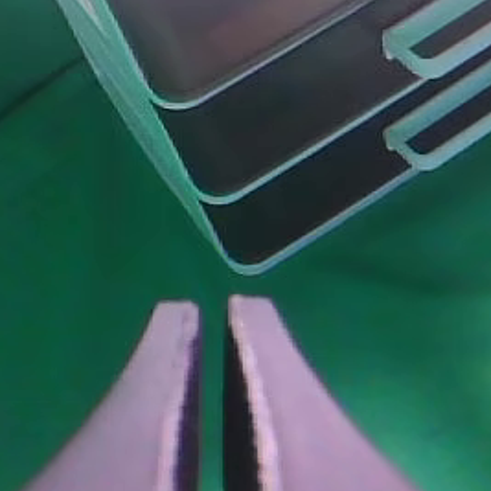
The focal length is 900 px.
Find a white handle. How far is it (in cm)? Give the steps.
Position in the image: (396, 135)
Edge pixels: (455, 85), (487, 135)
Apparent span = √((487 − 455)² + (135 − 85)²) = 59 px
Physical span ≈ 3.9 cm
Distance = focal length × physical span ÷ apparent span = 900 × 3.9 ÷ 59 = 59.5 cm
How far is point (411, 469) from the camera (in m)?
0.498
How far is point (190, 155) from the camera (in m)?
0.500
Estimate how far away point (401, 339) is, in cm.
54.5
